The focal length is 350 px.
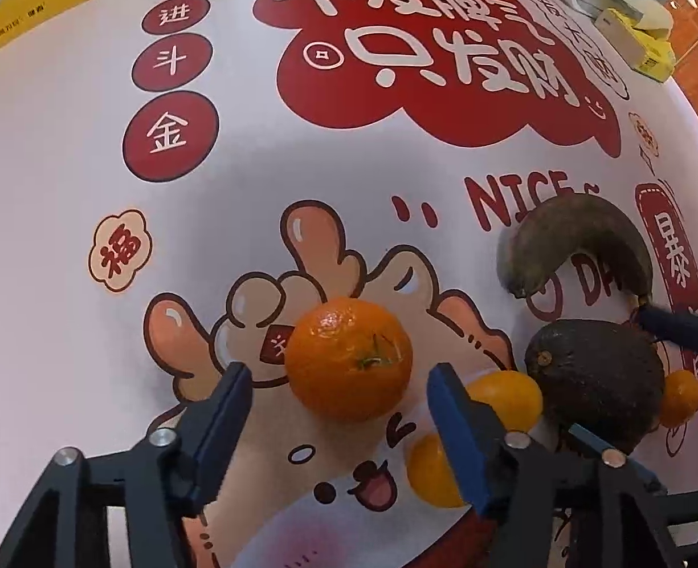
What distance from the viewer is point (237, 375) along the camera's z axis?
0.100 metres

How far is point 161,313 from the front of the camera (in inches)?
5.23

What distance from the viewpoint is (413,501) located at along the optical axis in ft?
0.425

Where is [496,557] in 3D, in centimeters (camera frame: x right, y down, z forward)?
(2.6, 4.6, 4.2)

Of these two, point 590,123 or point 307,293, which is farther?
point 590,123

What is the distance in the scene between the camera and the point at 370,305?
118mm

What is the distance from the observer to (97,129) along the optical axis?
5.86 inches

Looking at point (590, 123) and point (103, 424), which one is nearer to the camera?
point (103, 424)

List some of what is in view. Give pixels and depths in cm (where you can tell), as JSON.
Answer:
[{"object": "round orange tangerine", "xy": [349, 357], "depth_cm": 10.6}, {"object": "table", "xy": [24, 191]}]

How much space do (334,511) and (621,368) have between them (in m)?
0.135

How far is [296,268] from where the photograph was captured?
148 mm

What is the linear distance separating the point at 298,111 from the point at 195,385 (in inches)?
5.70

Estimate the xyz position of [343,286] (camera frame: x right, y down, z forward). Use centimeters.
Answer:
(-0.2, 0.1, 14.9)

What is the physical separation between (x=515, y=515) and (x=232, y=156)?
0.175 m

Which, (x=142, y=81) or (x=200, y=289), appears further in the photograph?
(x=142, y=81)

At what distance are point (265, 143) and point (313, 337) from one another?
0.106 metres

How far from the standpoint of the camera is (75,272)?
5.07 inches

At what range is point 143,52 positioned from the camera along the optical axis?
0.553ft
